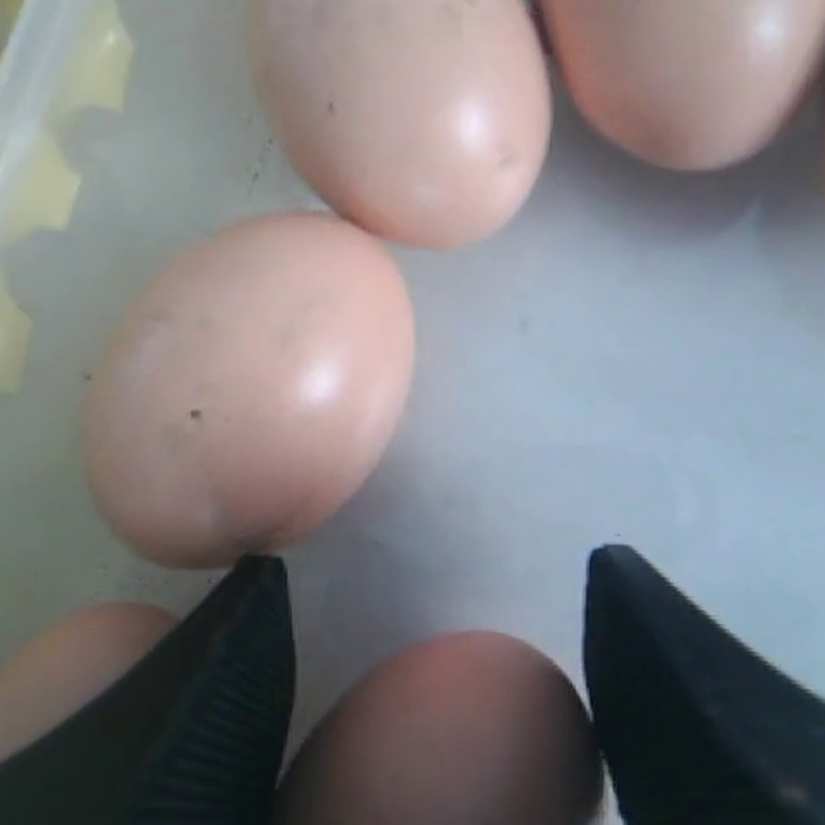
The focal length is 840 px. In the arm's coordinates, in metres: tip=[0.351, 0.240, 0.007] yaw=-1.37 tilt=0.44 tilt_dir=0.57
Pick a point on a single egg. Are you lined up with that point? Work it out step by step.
Single egg: pixel (446, 731)
Going straight down, the gripper lands at: (436, 617)
Offset right in the picture ≈ 0.005 m
Offset up in the picture ≈ -0.007 m
Picture right, in the arm's axes = (cos(yaw), sin(yaw)) = (cos(-1.37), sin(-1.37)) = (0.199, -0.980)
Picture up, in the arm's axes = (-sin(yaw), cos(yaw)) = (0.980, 0.199)
Move = offset right * picture right + offset up * picture up = 0.005 * (0.199, -0.980) + (-0.007) * (0.980, 0.199) = (-0.006, -0.006) m
Target = tip + move = (0.351, 0.240) + (-0.006, -0.006) = (0.345, 0.234) m
Distance to move = sqrt((-0.006)^2 + (-0.006)^2) = 0.008 m
Lined up (within 0.02 m)? 0.008 < 0.02, so yes
